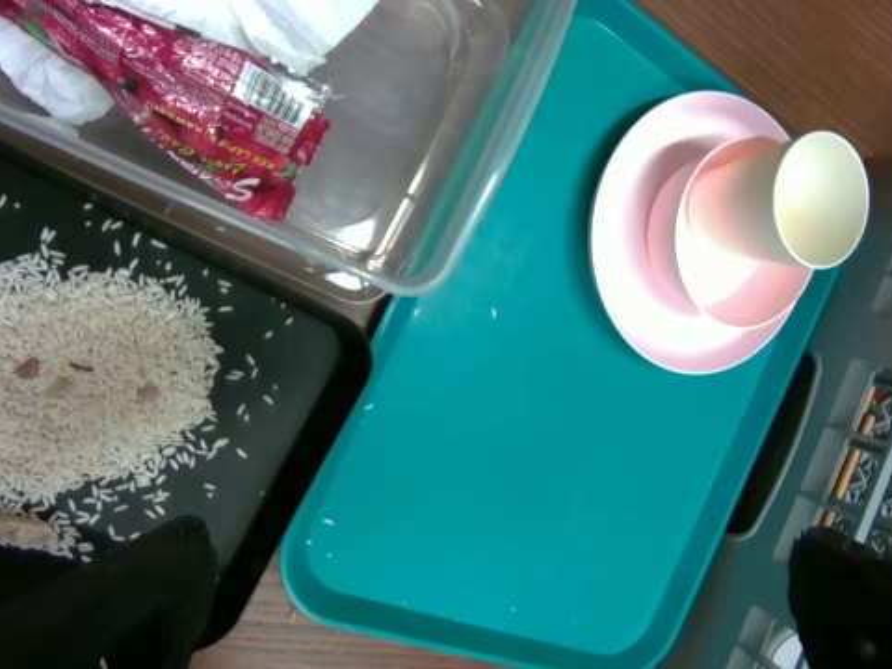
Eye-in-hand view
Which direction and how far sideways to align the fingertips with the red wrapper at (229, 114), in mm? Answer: left: 125
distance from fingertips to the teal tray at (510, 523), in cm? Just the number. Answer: 32
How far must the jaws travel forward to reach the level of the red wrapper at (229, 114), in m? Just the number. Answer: 0.22
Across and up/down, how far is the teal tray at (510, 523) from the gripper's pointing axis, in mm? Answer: right: 2, down: 215
